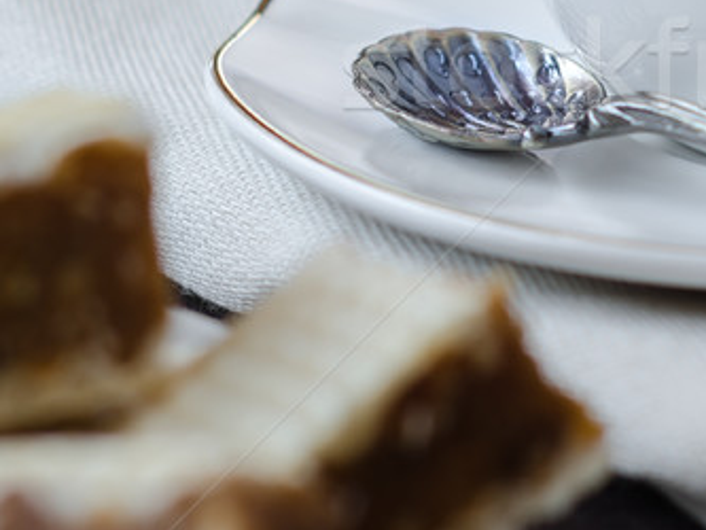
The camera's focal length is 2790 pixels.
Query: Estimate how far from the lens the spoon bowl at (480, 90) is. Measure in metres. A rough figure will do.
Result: Close to 0.29 m.
